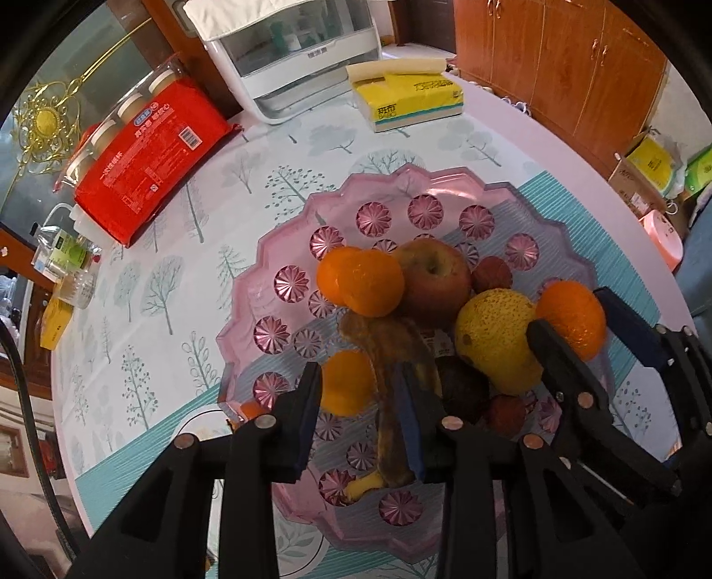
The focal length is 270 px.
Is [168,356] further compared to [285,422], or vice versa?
[168,356]

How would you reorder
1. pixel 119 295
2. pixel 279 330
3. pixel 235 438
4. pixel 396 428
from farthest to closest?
pixel 119 295
pixel 279 330
pixel 396 428
pixel 235 438

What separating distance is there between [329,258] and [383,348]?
0.260 ft

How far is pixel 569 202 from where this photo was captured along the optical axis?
23.0 centimetres

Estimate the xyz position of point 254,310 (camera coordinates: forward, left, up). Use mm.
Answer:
(196, 74, -6)

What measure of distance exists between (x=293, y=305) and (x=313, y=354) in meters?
0.042

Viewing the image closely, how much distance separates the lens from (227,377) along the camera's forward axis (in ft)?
0.559

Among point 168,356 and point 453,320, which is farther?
point 168,356

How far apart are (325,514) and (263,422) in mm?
111

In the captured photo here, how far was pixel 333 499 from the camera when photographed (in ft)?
0.466

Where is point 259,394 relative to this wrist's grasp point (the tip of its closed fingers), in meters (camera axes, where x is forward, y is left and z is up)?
(0.049, 0.067, -0.031)

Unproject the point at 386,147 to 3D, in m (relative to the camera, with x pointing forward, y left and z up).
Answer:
(0.305, -0.040, 0.195)

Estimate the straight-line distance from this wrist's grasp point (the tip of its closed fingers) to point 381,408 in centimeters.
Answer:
2.8

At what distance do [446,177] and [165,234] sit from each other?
0.401m

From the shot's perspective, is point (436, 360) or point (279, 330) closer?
point (436, 360)

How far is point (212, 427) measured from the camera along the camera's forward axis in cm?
23.1

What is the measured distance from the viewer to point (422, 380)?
130 millimetres

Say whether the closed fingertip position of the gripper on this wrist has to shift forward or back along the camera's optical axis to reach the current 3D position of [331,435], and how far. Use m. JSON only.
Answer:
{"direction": "forward", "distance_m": 0.054}

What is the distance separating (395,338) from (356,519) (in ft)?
0.388

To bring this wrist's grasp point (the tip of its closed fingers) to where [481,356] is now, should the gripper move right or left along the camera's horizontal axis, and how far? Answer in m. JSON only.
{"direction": "right", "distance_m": 0.073}

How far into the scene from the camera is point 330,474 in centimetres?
16.0

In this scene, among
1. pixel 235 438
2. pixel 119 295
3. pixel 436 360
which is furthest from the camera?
pixel 119 295

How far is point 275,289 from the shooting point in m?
0.206

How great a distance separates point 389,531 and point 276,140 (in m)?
0.478

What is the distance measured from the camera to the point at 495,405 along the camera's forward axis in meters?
0.149

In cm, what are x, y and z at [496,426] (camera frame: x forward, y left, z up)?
(14.2, -8.9, -7.8)

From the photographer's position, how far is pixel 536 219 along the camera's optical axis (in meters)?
0.166
